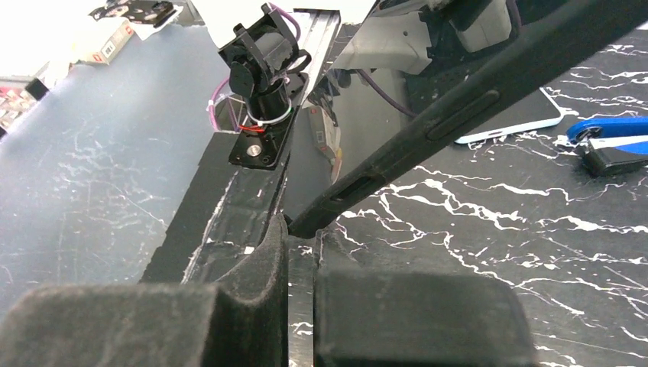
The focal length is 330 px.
Give the along-axis distance from the fingertip plane to the phone @ column 534, row 114. Reply in plain English. Roughly 267 mm ahead of the tips.
left or right for the phone @ column 534, row 114
Reply in plain English. My answer: right.
